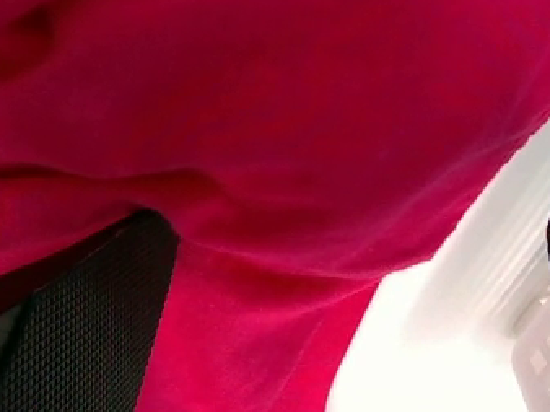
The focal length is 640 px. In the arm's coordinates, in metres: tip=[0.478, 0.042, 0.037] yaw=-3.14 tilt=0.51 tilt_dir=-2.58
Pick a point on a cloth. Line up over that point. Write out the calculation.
Cloth: at (61, 74)
Where the gripper would land: (356, 211)
Error right in the image ≈ -0.053 m
Error up in the image ≈ 0.045 m
Image right, in the arm's axes = (cos(yaw), sin(yaw)) = (cos(-3.14), sin(-3.14)) = (-1.000, -0.002)
Image up, in the arm's axes = (-sin(yaw), cos(yaw)) = (0.002, -1.000)
Move = error right * image right + error up * image up = -0.053 * (-1.000, -0.002) + 0.045 * (0.002, -1.000) = (0.053, -0.045) m
Goal = tip + move = (0.478, 0.042) + (0.053, -0.045) = (0.531, -0.003) m
Distance to move = sqrt(0.053^2 + (-0.045)^2) = 0.070 m
Lined up before the move (within 0.02 m)? 0.070 >= 0.02, so no
